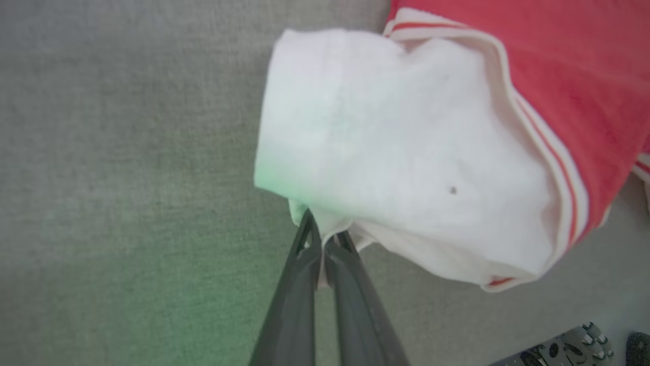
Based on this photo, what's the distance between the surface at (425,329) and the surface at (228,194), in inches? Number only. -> 5.4
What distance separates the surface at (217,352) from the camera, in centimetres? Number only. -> 11.6
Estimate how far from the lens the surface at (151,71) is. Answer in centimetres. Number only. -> 11.4
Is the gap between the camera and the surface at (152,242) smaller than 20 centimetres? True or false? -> true
